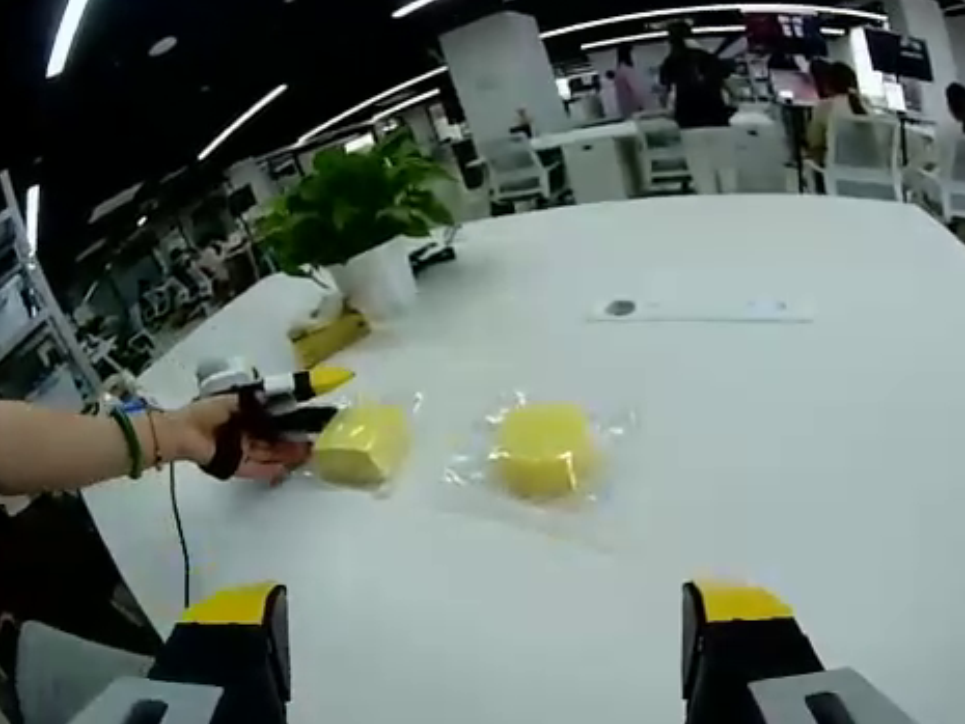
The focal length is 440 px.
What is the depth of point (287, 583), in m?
0.34
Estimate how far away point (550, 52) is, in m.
4.50
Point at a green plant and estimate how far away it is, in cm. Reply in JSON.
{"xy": [364, 198], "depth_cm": 66.2}
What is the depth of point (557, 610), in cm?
26.0
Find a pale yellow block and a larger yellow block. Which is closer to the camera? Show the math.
Pale yellow block: at (360, 451), depth ≈ 40.6 cm
Larger yellow block: at (544, 455), depth ≈ 33.2 cm
Depths: 33.2 < 40.6
Closer to the camera: larger yellow block
